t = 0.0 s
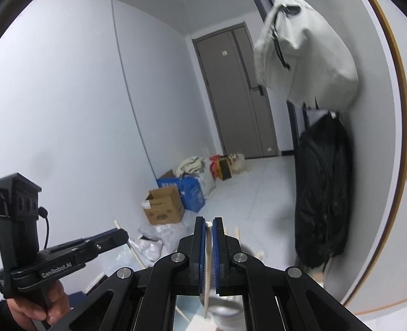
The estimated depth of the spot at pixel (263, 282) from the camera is 5.5 centimeters.
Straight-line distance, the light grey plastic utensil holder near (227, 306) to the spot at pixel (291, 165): 199.7 centimeters.
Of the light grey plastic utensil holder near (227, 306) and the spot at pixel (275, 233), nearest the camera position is the light grey plastic utensil holder near (227, 306).
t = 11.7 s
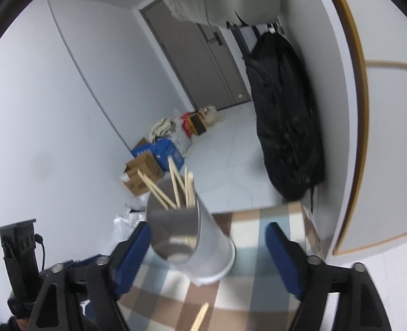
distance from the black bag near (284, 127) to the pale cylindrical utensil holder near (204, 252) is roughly 28.5 centimeters
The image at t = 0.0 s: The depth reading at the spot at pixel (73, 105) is 83.3 centimeters.
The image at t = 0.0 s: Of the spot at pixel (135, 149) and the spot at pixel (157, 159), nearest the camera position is the spot at pixel (135, 149).
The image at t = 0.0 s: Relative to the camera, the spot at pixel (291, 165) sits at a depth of 191.6 centimeters.
